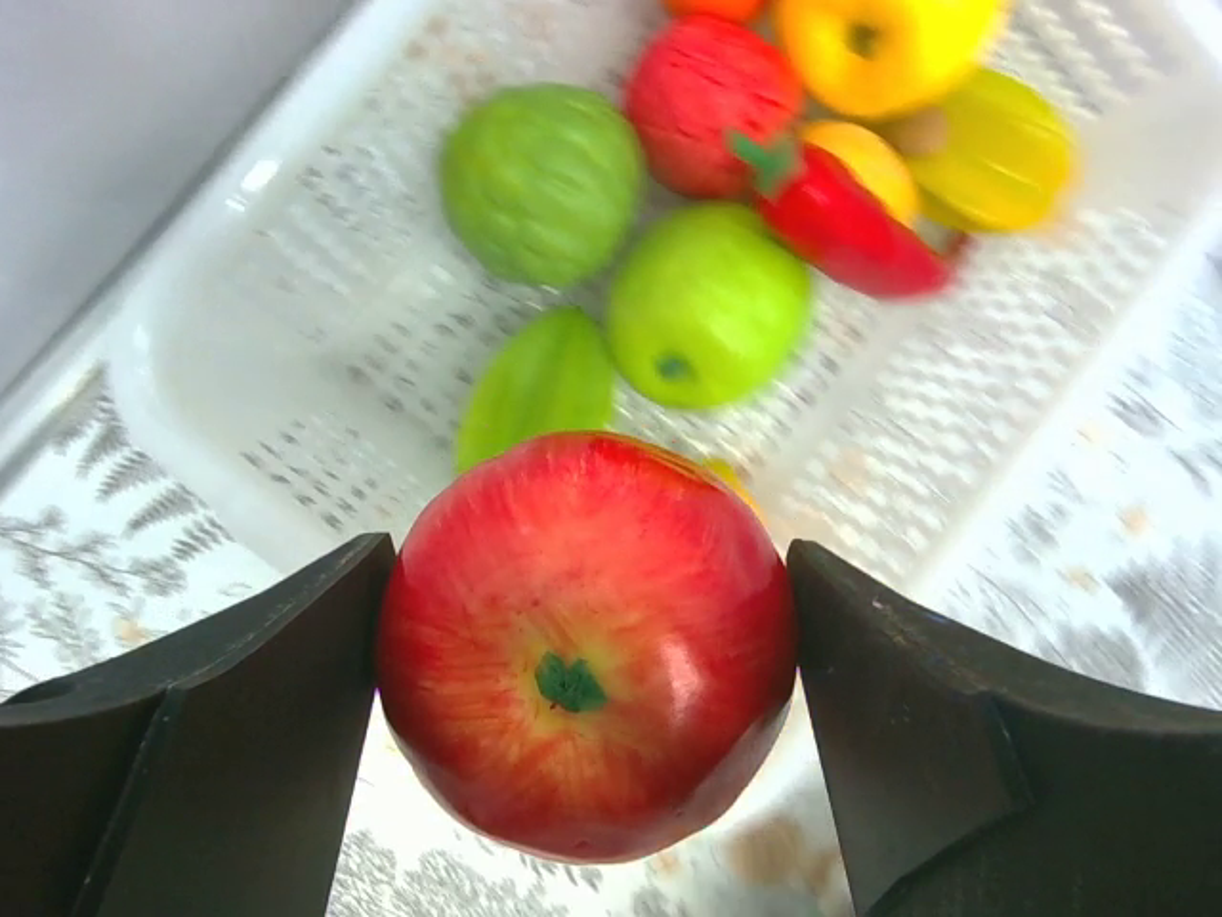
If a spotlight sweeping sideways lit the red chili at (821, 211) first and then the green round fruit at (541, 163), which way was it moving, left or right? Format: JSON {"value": "left"}
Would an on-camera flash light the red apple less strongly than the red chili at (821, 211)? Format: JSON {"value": "no"}
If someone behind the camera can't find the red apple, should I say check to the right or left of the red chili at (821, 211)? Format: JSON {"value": "left"}
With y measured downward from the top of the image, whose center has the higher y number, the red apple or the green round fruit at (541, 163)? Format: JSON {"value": "the red apple"}
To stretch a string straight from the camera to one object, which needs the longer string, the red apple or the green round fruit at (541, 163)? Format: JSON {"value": "the green round fruit"}
